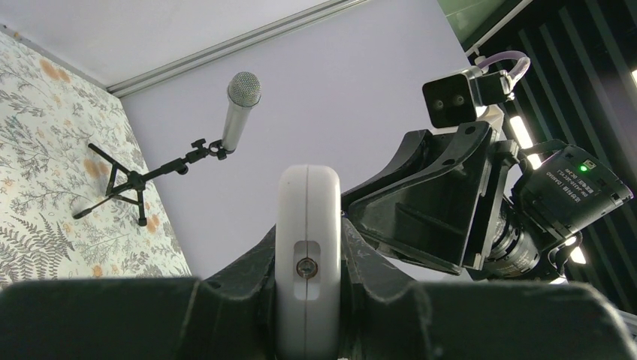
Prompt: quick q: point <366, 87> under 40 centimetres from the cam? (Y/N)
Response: N

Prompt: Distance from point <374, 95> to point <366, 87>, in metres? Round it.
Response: 0.03 metres

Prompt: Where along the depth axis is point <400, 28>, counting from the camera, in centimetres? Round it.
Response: 93 centimetres

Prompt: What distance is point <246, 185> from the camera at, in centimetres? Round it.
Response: 88 centimetres

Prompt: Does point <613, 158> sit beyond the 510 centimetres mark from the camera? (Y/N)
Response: N

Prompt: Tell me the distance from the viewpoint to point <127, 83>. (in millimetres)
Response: 861 millimetres

